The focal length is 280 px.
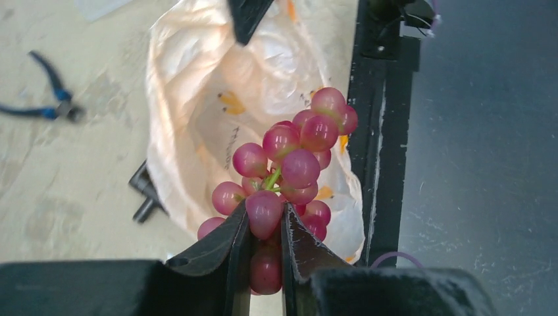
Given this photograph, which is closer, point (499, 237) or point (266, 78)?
point (266, 78)

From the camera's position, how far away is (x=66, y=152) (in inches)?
18.42

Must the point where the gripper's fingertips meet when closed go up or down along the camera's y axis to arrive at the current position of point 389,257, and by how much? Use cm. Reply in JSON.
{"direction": "down", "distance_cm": 13.3}

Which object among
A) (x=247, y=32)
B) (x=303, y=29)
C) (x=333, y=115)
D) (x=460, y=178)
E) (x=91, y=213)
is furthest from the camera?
(x=460, y=178)

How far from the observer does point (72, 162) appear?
1.528 ft

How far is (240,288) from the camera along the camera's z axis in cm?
8.5

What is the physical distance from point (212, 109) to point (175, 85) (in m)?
0.18

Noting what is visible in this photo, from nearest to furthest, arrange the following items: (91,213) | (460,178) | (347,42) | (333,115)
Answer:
(333,115) < (91,213) < (460,178) < (347,42)

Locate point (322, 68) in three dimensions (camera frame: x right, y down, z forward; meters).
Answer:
(0.048, -0.114, 0.349)

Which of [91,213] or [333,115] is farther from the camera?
[91,213]

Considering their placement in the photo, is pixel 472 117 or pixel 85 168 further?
pixel 472 117

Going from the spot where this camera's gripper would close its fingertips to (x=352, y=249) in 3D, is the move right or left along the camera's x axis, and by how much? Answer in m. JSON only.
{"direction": "right", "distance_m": 0.088}

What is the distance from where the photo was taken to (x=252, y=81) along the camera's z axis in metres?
0.35

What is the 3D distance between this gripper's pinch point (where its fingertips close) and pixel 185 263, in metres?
0.08

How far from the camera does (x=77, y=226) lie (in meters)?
0.45

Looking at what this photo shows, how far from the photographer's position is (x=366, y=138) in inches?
19.53

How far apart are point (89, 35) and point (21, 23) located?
121 mm

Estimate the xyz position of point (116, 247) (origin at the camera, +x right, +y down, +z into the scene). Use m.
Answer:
(-0.266, 0.138, 0.446)

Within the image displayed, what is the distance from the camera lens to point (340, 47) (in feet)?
1.73

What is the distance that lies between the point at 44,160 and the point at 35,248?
0.459ft

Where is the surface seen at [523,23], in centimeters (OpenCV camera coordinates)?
(47.1, -26.9, 54.9)

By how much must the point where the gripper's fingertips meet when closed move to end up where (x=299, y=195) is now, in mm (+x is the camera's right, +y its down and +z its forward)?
(16, -6, -1)

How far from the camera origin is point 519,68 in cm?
53.1

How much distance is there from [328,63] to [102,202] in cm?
45.9

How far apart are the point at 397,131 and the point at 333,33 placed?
0.720 feet

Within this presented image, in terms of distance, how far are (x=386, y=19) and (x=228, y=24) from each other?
1.190 feet

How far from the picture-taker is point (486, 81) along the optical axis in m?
0.52
